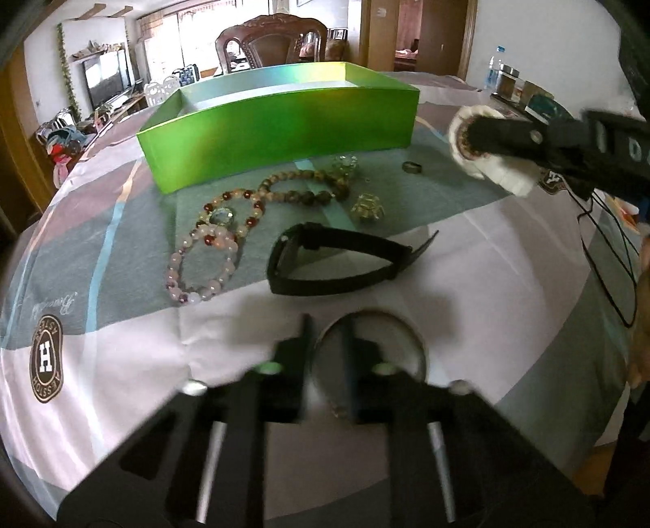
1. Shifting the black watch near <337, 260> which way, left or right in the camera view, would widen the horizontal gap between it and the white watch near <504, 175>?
Left
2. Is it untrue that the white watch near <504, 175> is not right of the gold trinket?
Yes
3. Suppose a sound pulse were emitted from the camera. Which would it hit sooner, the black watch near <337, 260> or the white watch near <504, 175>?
The white watch
